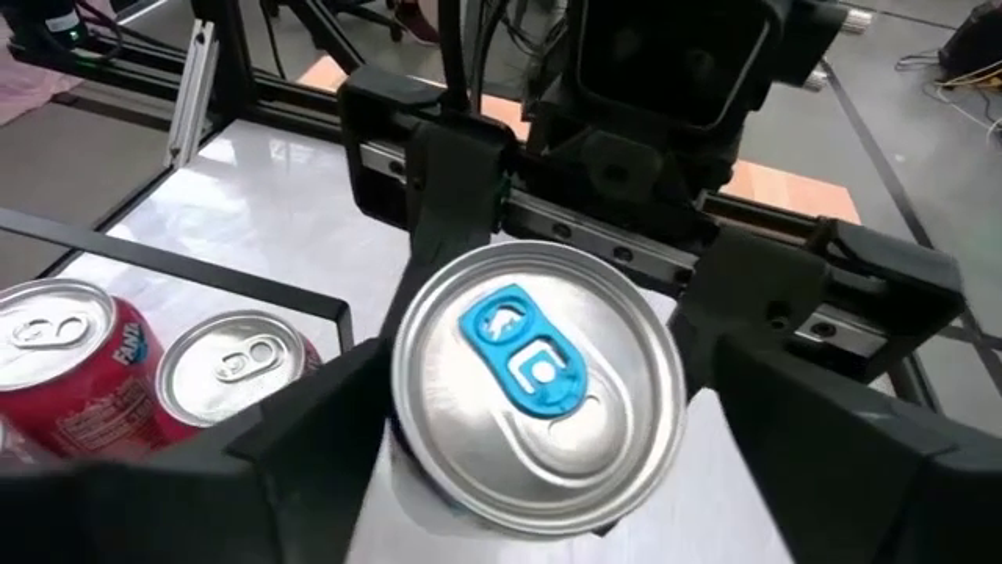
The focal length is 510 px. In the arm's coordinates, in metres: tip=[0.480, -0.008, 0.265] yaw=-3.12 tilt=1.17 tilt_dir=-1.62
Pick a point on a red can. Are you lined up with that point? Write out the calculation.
Red can: pixel (235, 359)
Where the gripper would land if lowered vertically: (545, 368)
Offset right in the picture: about -0.101 m
Offset up in the picture: about 0.058 m
Picture right, in the arm's axes = (cos(yaw), sin(yaw)) = (cos(-3.12), sin(-3.12)) = (-1.000, -0.022)
Picture up, in the arm's axes = (-sin(yaw), cos(yaw)) = (0.022, -1.000)
Move = offset right * picture right + offset up * picture up = -0.101 * (-1.000, -0.022) + 0.058 * (0.022, -1.000) = (0.102, -0.056) m
Goal = tip + move = (0.480, -0.008) + (0.102, -0.056) = (0.582, -0.064) m
Distance to move = sqrt(0.102^2 + (-0.056)^2) = 0.116 m
Lined up (within 0.02 m)? 0.116 >= 0.02, so no
